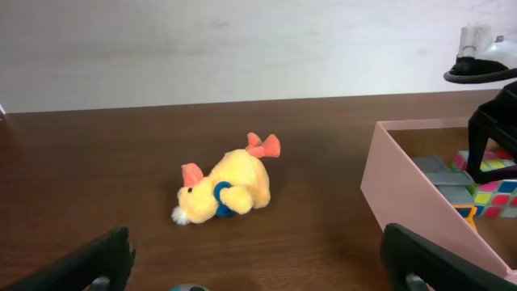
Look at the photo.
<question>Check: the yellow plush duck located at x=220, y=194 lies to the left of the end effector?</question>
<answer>yes</answer>
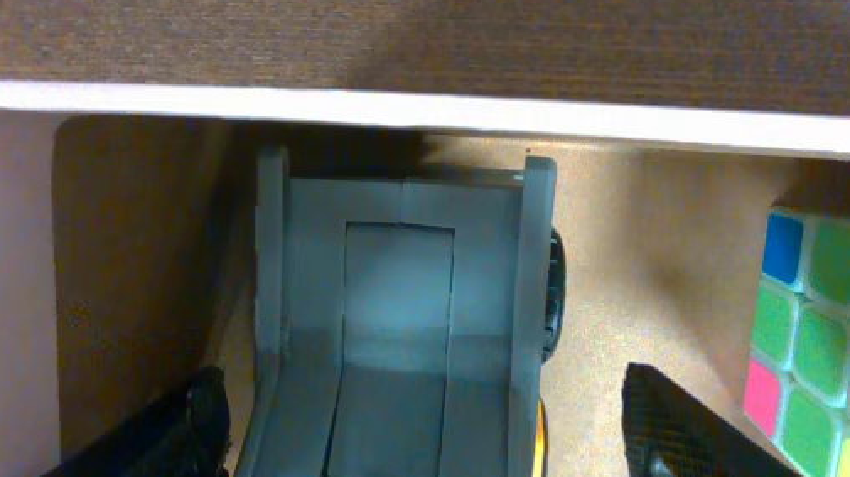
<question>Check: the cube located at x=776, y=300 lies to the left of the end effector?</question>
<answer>no</answer>
